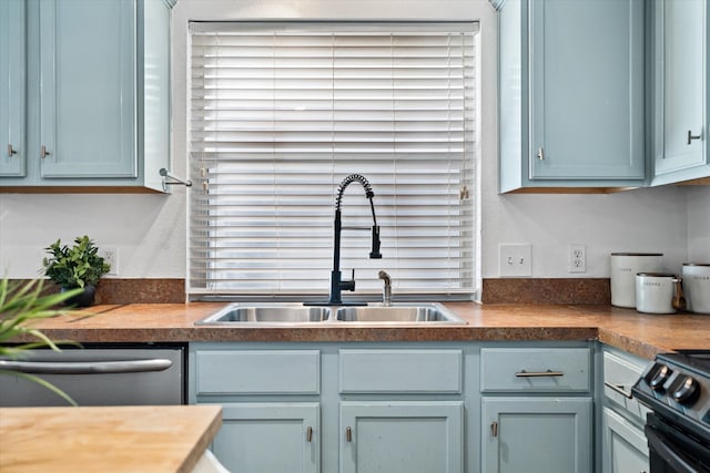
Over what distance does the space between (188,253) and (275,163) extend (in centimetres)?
57

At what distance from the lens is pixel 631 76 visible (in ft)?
6.90

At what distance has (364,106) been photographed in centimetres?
247

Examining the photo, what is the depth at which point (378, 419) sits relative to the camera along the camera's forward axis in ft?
5.86

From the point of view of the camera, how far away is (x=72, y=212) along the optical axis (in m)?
2.39

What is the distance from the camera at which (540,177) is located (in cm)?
212

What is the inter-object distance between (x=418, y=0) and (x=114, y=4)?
1288 mm

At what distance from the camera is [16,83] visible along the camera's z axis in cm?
205

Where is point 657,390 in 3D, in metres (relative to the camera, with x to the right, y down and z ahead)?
(0.71, 0.36, 1.26)

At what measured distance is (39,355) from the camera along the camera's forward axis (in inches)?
68.9

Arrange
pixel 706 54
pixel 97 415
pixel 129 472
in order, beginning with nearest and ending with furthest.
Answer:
pixel 129 472
pixel 97 415
pixel 706 54

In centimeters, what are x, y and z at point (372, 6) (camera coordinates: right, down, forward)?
(8, -105, 244)

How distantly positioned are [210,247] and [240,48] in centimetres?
93

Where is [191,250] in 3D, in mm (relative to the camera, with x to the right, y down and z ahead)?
(-751, 66, 2455)

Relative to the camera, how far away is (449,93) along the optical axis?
2.47 meters

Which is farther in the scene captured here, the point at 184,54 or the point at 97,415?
the point at 184,54

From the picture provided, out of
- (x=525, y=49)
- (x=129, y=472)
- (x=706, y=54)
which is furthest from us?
(x=525, y=49)

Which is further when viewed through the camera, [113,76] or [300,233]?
[300,233]

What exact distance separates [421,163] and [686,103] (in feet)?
3.45

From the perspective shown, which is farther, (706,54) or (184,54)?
(184,54)

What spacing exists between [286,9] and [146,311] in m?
1.46

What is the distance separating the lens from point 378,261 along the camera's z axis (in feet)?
8.11

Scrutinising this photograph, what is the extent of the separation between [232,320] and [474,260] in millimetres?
1114
